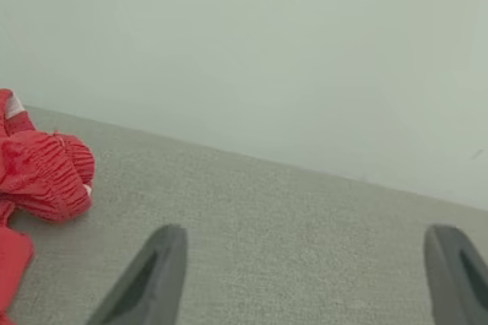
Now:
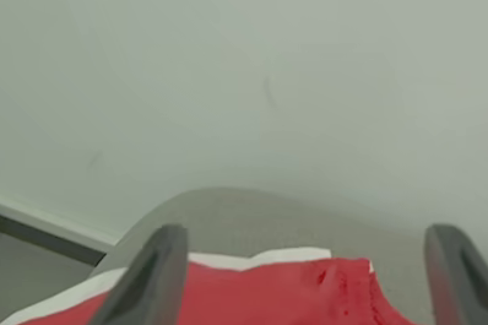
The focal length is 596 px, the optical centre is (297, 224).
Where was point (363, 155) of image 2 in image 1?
[59, 61]
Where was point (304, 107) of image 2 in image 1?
out of view
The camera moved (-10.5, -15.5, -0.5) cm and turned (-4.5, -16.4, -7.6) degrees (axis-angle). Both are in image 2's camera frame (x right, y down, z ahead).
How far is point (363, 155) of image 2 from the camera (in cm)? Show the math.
Same point in image 1: (59, 61)
Lens distortion: small
Without the rotation = (59, 61) rotated by (4.5, 16.4, 7.6) degrees = (262, 3)
Disparity in y = 3 − 155 = -152 px
Pixels from centre = 3 − 224 = -221 px
Depth = (focal length × move down − pixels from centre × move ahead) / disparity = (596 × (-15.5) − (-221) × (-0.5)) / (-152) = (-9238 − 110.5) / (-152) = -9348.5 / (-152) = 61.5 cm
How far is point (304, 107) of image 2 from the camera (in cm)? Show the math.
Same point in image 1: out of view, so can't triangulate
Depth ≈ 60.1 cm
